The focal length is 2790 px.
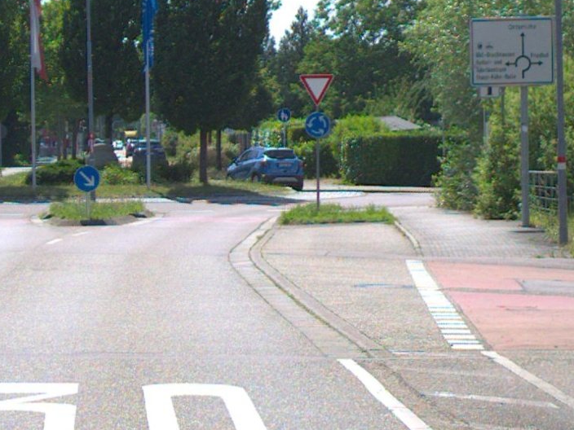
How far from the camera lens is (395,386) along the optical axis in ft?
57.4

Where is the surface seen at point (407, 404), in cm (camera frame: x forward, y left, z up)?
(1625, -70, -109)

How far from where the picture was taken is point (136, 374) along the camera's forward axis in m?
18.2

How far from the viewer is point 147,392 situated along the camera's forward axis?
1680 cm

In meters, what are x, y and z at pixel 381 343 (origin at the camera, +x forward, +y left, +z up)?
(21.59, -0.72, -0.98)

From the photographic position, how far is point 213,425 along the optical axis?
1498 cm

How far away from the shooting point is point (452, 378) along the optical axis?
1806cm

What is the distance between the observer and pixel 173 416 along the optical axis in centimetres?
1547

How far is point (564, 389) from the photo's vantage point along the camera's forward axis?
56.8 ft

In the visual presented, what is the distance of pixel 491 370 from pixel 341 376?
1146mm

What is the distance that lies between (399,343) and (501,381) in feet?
11.8

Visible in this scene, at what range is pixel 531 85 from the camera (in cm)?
5872

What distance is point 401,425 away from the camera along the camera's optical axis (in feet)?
49.3

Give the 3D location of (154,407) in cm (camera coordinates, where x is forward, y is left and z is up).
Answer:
(1599, 76, -110)
